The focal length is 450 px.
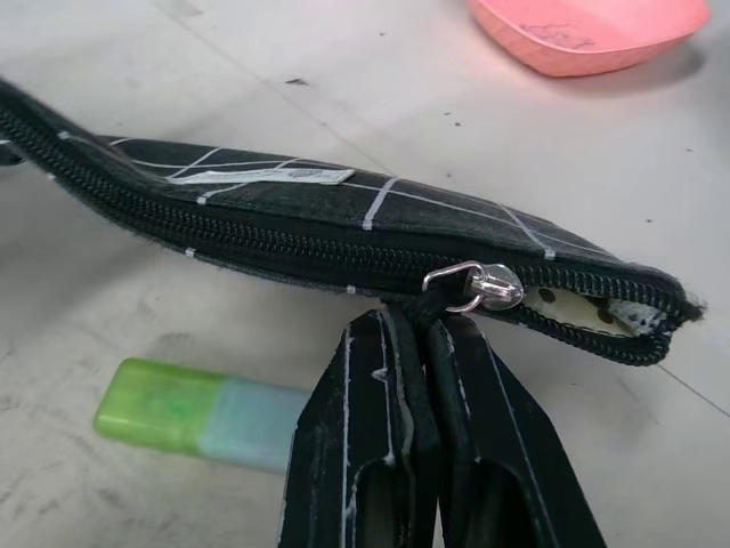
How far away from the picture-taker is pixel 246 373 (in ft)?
0.52

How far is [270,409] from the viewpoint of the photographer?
139mm

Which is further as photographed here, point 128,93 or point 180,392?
point 128,93

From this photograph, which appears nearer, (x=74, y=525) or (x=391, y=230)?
(x=391, y=230)

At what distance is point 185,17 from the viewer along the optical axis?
0.982ft

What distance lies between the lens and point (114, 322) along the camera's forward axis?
169 mm

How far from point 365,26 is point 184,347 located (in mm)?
250

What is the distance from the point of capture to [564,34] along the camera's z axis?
28.8cm

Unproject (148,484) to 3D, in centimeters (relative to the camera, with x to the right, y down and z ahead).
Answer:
(-6.5, 6.4, 13.7)

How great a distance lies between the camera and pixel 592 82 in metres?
0.27

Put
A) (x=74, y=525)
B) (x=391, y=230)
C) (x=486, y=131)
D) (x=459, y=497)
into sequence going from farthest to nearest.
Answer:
(x=486, y=131), (x=74, y=525), (x=391, y=230), (x=459, y=497)

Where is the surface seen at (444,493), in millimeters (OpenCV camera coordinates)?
(12, 30, 63)

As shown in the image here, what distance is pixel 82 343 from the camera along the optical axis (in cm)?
16.3

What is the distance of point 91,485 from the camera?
136mm

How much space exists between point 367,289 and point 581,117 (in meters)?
0.23

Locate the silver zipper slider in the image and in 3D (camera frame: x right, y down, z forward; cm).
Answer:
(479, 285), at (2.3, 0.2, 8.5)

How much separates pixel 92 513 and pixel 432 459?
123 mm
